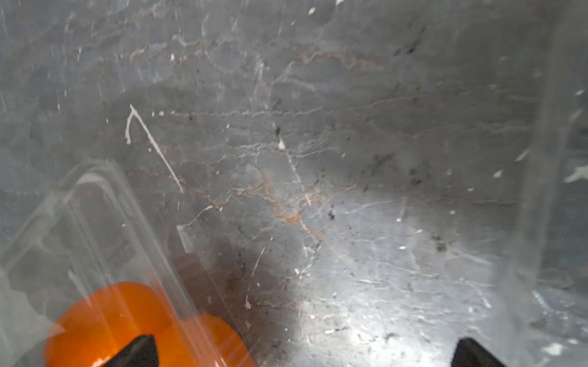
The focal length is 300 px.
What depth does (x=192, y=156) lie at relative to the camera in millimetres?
191

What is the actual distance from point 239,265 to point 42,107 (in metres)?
0.198

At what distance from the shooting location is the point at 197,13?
0.597 ft

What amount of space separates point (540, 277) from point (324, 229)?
9.9cm

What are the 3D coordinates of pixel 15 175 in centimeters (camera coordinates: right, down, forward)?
(-23.0, -0.6, 26.2)

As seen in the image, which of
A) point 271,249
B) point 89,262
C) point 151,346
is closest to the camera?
point 151,346

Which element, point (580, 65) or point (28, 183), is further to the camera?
point (28, 183)

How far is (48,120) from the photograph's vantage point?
241 millimetres

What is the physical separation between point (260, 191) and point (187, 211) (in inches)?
2.11

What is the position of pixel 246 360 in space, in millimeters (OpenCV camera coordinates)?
(-28, 98, 183)

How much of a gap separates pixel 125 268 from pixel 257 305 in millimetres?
106

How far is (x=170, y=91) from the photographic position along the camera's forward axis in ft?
0.637

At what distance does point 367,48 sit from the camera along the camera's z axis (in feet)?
0.481

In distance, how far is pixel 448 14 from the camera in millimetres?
132

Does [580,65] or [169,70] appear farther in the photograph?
[169,70]

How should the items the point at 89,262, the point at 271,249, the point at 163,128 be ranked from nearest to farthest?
the point at 271,249, the point at 163,128, the point at 89,262

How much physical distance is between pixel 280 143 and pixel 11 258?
0.883ft

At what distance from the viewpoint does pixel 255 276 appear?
0.594 feet

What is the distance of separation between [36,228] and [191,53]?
19.5 cm

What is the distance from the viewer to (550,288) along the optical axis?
4.94 inches

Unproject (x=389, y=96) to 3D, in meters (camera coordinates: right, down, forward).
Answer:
(0.047, -0.040, 0.145)

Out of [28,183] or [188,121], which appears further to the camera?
[28,183]

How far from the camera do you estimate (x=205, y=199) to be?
190 millimetres
